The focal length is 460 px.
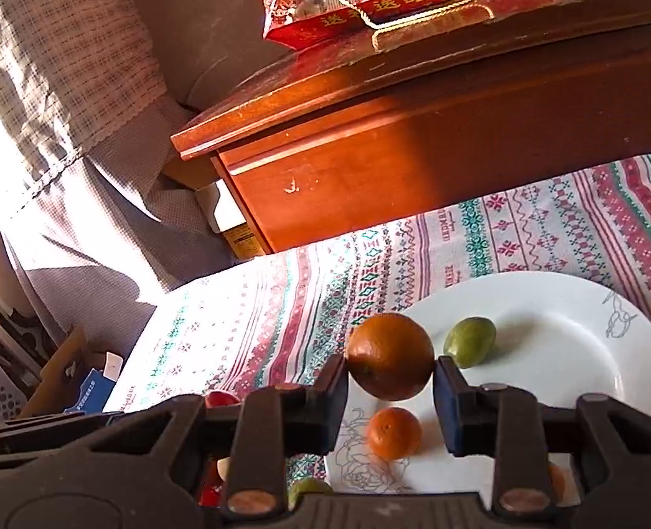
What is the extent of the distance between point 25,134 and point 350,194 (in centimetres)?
46.7

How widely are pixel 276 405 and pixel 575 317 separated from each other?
0.765ft

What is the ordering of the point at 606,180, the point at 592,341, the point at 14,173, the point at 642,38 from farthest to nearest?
1. the point at 14,173
2. the point at 606,180
3. the point at 642,38
4. the point at 592,341

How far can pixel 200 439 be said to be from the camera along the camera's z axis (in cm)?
8.6

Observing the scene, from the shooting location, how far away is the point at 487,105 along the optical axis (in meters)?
0.349

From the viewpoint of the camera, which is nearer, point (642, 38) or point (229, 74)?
point (642, 38)

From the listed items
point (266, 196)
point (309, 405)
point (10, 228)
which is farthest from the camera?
point (10, 228)

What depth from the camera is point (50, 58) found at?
0.504m

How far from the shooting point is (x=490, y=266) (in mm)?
341

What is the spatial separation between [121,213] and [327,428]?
1.939 ft

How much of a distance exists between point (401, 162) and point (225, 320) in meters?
0.225

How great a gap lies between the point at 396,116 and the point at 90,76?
0.463 meters

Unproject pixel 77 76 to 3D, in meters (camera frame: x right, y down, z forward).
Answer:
(-0.353, -0.254, 0.541)

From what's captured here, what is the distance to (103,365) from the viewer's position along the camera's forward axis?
2.041 feet

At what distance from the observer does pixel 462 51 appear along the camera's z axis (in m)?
0.315

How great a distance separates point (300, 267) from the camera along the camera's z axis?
0.448m

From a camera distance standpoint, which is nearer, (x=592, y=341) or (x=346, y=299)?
(x=592, y=341)

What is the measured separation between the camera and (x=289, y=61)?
558mm

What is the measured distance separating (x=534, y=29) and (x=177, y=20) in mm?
709

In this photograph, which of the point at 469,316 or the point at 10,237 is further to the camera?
the point at 10,237

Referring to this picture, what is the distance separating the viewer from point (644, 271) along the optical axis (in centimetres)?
26.0

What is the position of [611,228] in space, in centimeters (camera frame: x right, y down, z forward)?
(21.7, -2.8, 30.6)

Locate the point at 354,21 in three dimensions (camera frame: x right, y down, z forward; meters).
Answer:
(0.029, -0.308, 0.532)
